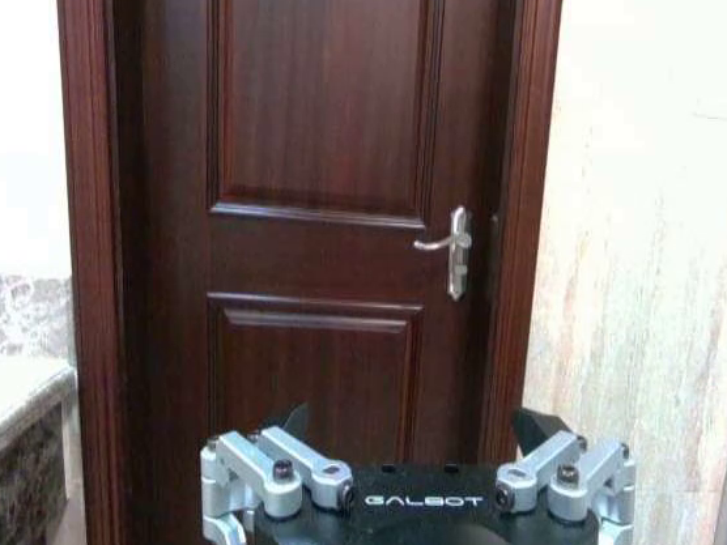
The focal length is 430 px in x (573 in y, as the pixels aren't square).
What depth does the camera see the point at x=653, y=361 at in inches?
32.0 in.
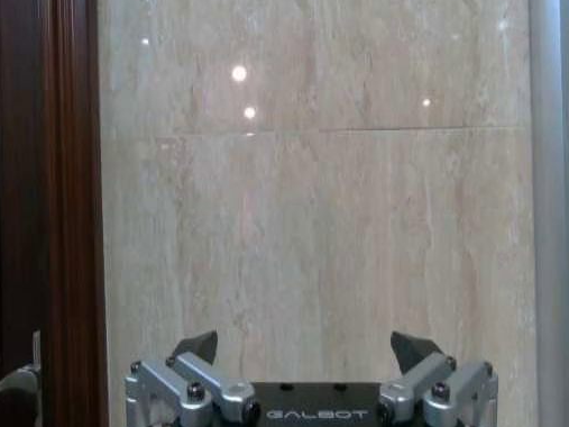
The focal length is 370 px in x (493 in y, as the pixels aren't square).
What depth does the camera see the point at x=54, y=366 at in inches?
14.9 in.
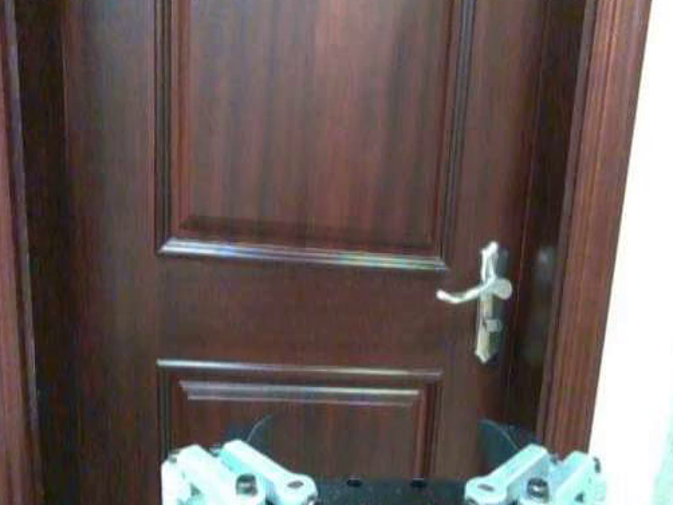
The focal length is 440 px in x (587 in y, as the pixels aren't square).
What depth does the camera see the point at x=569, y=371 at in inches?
22.5 in.
